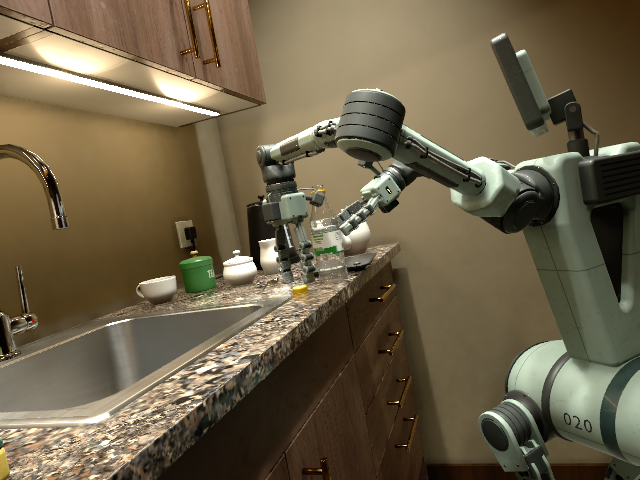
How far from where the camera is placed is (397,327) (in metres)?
1.621

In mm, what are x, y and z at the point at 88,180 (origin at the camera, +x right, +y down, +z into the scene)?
(-576, -148, 1203)

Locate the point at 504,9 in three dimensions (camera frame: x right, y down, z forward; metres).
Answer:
(0.579, -0.723, 1.517)

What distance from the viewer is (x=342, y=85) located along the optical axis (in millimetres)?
1701

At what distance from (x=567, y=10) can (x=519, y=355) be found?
3.480 ft

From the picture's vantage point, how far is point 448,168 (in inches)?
28.94

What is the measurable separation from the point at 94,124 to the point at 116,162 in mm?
111

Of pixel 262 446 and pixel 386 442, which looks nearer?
pixel 262 446

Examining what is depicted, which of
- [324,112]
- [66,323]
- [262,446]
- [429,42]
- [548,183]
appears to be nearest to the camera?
[262,446]

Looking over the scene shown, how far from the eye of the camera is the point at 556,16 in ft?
4.843

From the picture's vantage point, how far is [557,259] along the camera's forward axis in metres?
0.918

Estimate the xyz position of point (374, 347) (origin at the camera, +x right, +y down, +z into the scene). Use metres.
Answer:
(0.145, 0.287, 1.290)

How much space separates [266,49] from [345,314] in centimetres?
113.0

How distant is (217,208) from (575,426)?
1.297 metres

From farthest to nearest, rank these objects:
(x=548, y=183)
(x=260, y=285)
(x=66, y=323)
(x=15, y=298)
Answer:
(x=260, y=285)
(x=66, y=323)
(x=15, y=298)
(x=548, y=183)

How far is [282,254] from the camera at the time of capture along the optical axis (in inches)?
39.62

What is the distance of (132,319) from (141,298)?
286mm

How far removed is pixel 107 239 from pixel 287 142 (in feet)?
2.085

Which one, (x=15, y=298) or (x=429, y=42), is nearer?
(x=15, y=298)

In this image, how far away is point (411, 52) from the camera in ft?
5.306

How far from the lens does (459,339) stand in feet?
5.510

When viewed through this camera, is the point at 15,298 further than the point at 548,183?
Yes

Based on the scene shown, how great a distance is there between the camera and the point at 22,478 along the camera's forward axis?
37.2 cm
